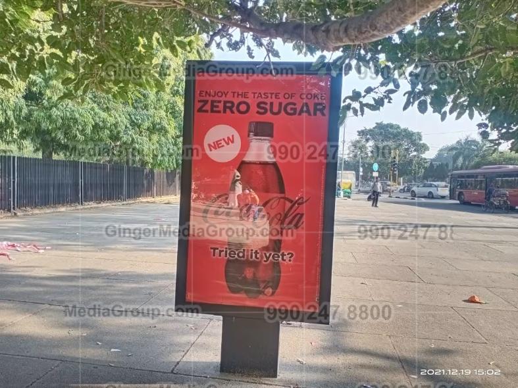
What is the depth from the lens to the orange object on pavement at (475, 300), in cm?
566.4
